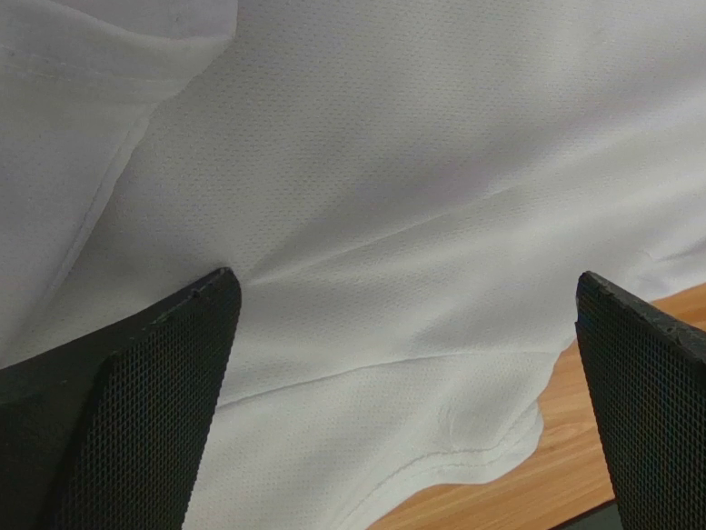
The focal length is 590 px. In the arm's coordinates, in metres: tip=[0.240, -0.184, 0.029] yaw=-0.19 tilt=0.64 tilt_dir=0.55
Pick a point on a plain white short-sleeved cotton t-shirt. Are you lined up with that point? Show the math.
Plain white short-sleeved cotton t-shirt: at (421, 92)
Spot straight below the gripper: (367, 245)
Error right in the picture ≈ 0.015 m
Error up in the picture ≈ 0.043 m
Picture right, in the arm's axes = (cos(yaw), sin(yaw)) = (cos(-0.19), sin(-0.19)) = (0.982, -0.189)
Picture up, in the arm's axes = (-sin(yaw), cos(yaw)) = (0.189, 0.982)
Move = error right × picture right + error up × picture up = 0.015 × (0.982, -0.189) + 0.043 × (0.189, 0.982) = (0.023, 0.039) m
Target = tip + move = (0.240, -0.184) + (0.023, 0.039) = (0.263, -0.145) m
Distance to move = √(0.023² + 0.039²) = 0.045 m
Lined up (within 0.02 m)? 0.045 ≥ 0.02, so no
